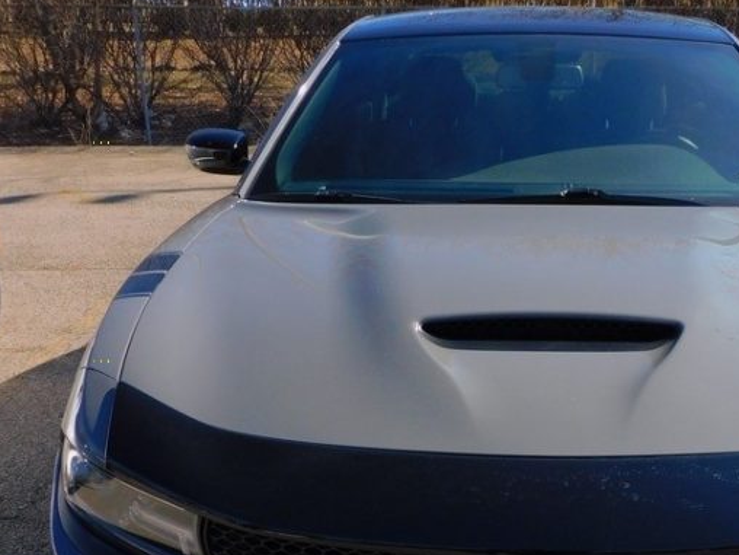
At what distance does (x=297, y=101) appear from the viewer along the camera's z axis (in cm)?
371

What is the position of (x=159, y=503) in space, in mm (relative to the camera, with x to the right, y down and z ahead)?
(-360, 389, 2006)

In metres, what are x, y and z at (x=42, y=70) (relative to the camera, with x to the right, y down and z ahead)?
(-4.06, -2.56, 15.27)

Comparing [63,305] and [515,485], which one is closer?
[515,485]

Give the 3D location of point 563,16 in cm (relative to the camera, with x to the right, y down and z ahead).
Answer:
(67, -90, 399)

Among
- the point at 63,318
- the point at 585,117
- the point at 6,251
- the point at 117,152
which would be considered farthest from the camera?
the point at 117,152

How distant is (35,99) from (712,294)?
14.0 m

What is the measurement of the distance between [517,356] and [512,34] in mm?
1907

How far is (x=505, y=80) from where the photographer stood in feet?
11.9

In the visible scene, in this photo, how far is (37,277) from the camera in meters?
7.62

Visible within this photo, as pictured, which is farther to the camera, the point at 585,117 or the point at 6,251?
the point at 6,251

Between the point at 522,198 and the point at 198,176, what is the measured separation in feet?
31.0

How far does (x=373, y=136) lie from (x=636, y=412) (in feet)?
5.74

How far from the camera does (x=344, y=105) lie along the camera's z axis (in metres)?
3.64

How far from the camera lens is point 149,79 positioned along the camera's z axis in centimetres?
1520

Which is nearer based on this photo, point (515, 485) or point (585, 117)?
point (515, 485)

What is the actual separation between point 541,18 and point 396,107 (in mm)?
736

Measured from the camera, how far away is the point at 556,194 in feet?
10.4

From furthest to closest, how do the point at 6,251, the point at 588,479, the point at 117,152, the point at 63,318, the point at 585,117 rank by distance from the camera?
the point at 117,152 > the point at 6,251 > the point at 63,318 > the point at 585,117 > the point at 588,479

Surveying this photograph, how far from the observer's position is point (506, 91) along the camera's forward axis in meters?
3.59

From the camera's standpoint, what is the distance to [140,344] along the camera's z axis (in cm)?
238

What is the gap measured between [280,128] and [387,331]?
1.48 m

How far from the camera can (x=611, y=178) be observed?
323cm
